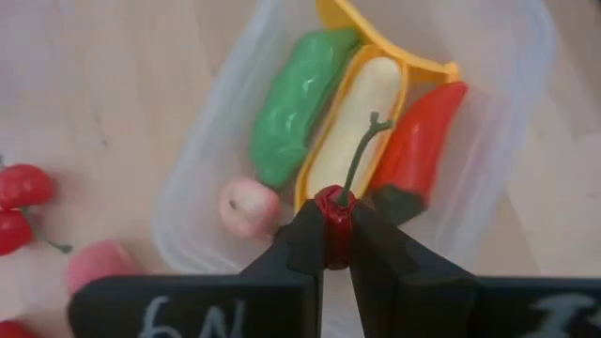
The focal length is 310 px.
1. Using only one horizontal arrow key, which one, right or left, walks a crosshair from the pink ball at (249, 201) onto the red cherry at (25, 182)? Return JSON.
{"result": "left"}
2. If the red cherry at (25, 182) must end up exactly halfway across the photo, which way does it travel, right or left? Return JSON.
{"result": "right"}
